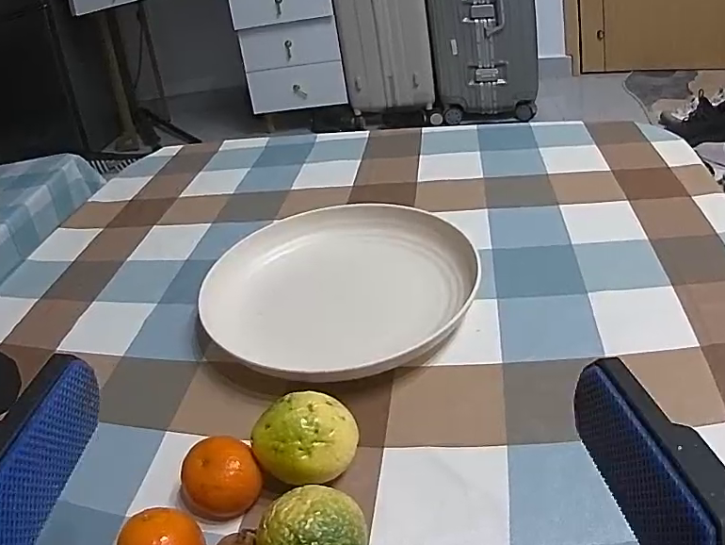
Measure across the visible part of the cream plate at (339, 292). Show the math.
Real size ≈ 19.6 cm
Opposite edges: (198, 317), (480, 270)
Size in pixels = √((480 − 198)² + (317 − 270)²) = 286 px
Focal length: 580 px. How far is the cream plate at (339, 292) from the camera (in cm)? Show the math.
Depth = focal length × real size ÷ size in pixels = 580 × 19.6 ÷ 286 = 39.7 cm
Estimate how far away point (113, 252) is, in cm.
53.2
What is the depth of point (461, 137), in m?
0.65
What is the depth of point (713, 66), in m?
2.10
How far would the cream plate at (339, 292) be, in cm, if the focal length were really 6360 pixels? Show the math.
Depth = focal length × real size ÷ size in pixels = 6360 × 19.6 ÷ 286 = 435.9 cm
